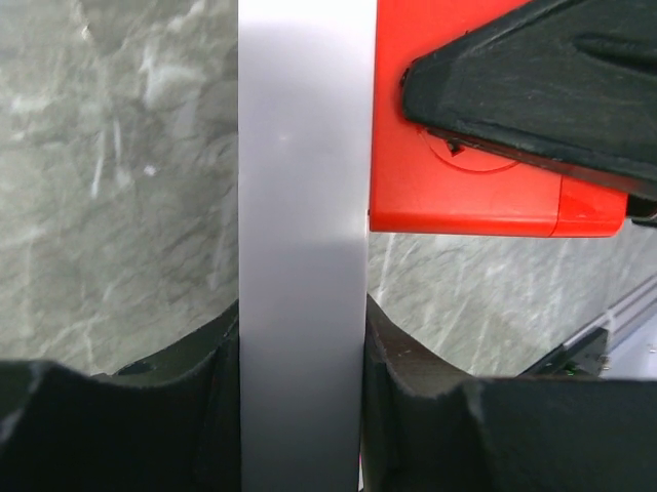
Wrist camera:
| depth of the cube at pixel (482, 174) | 9.5 cm |
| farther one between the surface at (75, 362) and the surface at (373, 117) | the surface at (75, 362) |
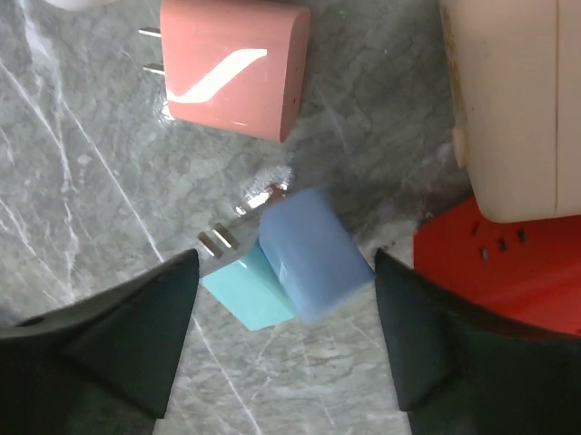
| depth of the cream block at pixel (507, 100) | 7.2 cm |
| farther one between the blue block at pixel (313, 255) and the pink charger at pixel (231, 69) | the blue block |
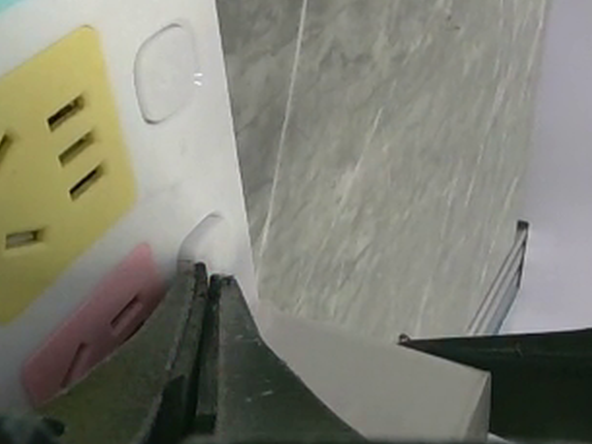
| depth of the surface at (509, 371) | 16.4 cm |
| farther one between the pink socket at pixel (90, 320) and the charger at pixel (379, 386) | the charger |
